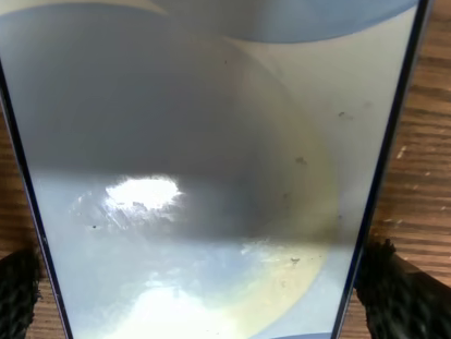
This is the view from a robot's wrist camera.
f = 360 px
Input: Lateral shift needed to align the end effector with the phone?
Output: 0.4 centimetres right
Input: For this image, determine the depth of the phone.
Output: About 6.5 centimetres
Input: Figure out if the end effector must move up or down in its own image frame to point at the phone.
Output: Up
